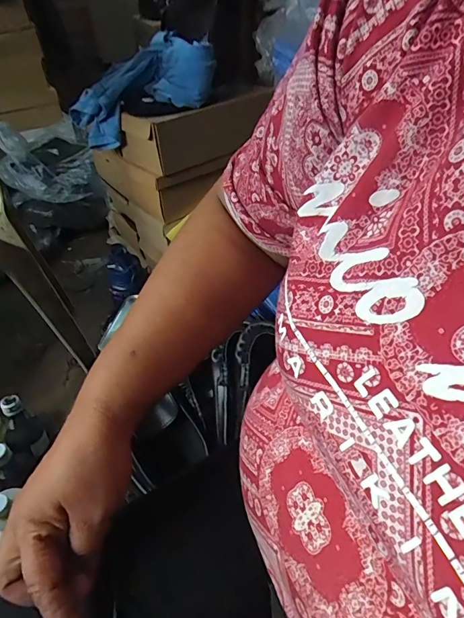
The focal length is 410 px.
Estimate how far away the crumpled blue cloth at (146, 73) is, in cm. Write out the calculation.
Opposite edges: (86, 142), (212, 47)
Physical size ≈ 32.8 cm
Size in pixels = √((212 − 86)² + (142 − 47)²) = 158 px
Depth = focal length × physical size / size in pixels = 410 × 32.8 / 158 = 85.1 cm
